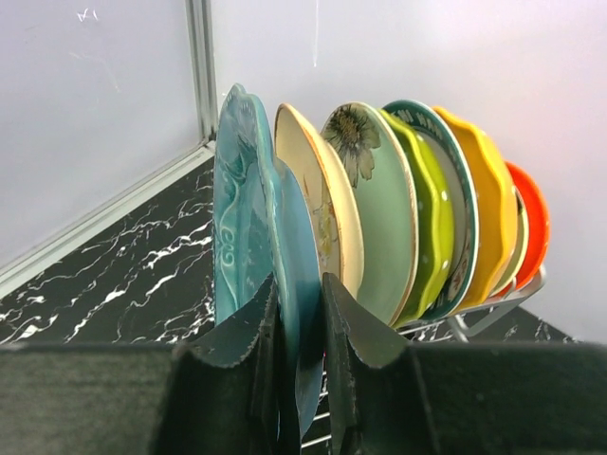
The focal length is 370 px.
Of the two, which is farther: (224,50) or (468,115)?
(224,50)

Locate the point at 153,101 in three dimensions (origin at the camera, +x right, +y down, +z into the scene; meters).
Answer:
(-0.277, -0.233, 0.662)

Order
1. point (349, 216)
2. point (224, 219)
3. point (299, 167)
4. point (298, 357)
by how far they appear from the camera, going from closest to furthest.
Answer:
point (298, 357) → point (349, 216) → point (224, 219) → point (299, 167)

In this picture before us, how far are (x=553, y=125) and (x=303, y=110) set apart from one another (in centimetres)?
37.5

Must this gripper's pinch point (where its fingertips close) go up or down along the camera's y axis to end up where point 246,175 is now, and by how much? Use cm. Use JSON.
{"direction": "up", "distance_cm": 5.5}

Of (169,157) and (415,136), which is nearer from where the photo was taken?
(415,136)

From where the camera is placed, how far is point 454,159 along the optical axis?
10.44 inches

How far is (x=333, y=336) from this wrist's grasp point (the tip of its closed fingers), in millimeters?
64

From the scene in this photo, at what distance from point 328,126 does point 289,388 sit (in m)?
0.281

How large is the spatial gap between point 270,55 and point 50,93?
12.97 inches

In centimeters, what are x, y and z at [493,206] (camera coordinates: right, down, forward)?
(13.6, -1.9, 27.0)

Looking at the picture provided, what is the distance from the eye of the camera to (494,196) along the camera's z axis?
26.9 cm

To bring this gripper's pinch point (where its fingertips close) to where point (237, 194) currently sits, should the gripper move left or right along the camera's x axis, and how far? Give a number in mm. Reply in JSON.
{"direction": "left", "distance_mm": 44}

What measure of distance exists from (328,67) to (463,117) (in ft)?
0.698

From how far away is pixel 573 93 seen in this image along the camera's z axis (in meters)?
0.403

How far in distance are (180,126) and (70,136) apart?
222mm

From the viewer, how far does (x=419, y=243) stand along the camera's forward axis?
10.39 inches

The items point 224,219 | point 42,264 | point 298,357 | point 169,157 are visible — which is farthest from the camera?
point 169,157

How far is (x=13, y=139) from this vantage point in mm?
505

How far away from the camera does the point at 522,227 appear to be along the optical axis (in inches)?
13.25

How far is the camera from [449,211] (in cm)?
25.8

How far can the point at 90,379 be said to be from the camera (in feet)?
0.105

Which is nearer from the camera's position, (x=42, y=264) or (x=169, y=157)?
(x=42, y=264)

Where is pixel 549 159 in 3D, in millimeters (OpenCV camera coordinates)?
(304, -90, 460)

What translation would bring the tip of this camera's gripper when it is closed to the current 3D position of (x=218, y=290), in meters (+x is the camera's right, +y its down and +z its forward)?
(-0.060, 0.022, 0.111)

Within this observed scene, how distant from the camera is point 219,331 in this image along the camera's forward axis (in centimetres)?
8.6

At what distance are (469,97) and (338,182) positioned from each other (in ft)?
1.093
